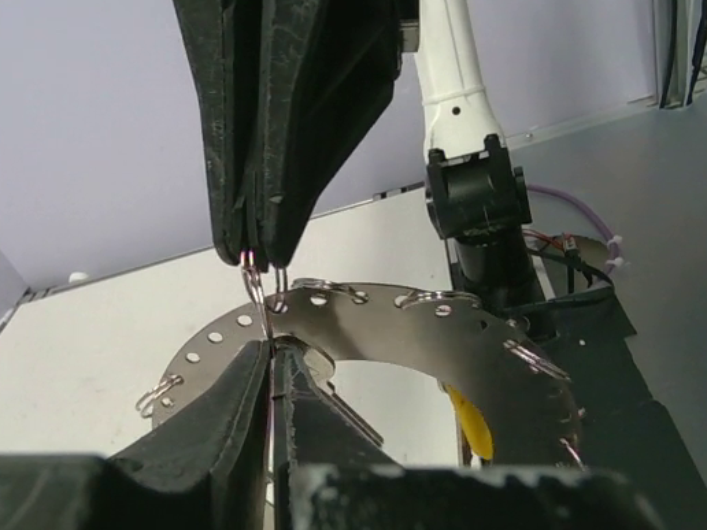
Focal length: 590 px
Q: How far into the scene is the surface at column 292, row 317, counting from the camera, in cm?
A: 16.3 cm.
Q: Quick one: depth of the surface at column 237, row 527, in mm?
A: 82 mm.
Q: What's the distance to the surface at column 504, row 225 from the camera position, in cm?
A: 52.0 cm.
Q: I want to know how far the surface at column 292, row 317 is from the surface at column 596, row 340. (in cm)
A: 41.0 cm.
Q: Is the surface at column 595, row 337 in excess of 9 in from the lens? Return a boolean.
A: True
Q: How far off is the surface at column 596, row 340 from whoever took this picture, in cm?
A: 50.8 cm.
